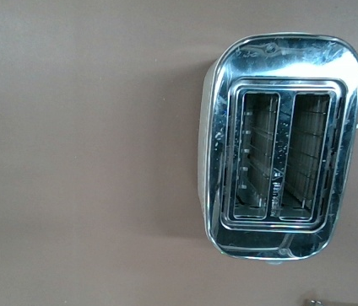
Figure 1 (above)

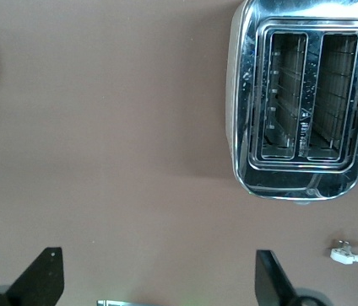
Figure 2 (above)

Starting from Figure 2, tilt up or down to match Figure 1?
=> Up
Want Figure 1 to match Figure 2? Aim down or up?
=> Down
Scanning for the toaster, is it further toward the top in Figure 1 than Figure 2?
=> No
